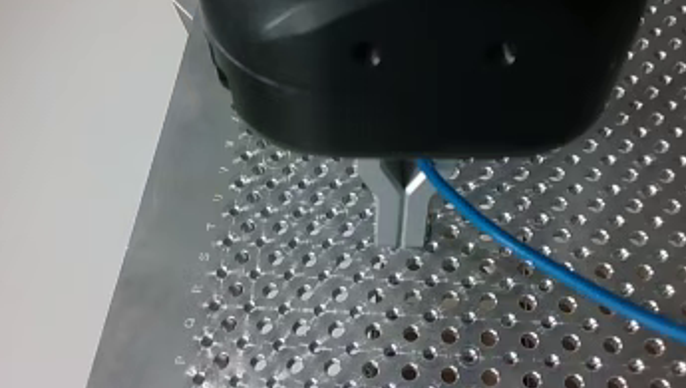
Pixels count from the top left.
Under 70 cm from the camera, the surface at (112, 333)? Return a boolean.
true
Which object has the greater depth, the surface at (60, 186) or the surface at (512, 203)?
the surface at (60, 186)
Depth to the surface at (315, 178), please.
37.1 cm
